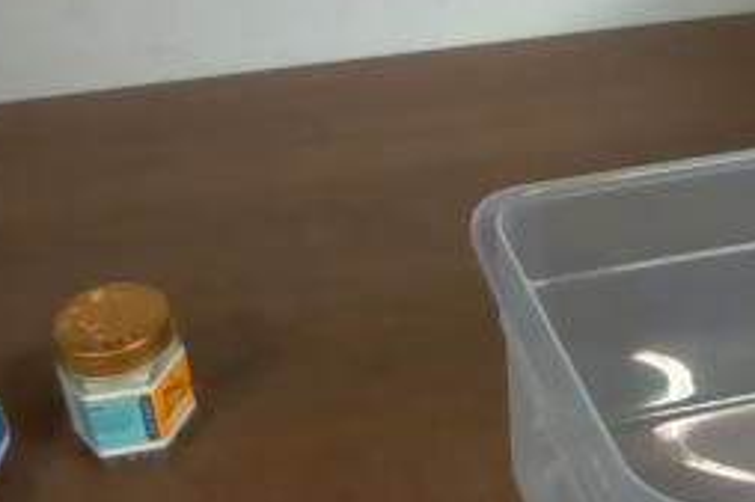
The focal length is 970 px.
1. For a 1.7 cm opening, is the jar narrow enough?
no
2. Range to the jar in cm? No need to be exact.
32
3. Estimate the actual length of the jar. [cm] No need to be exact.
6
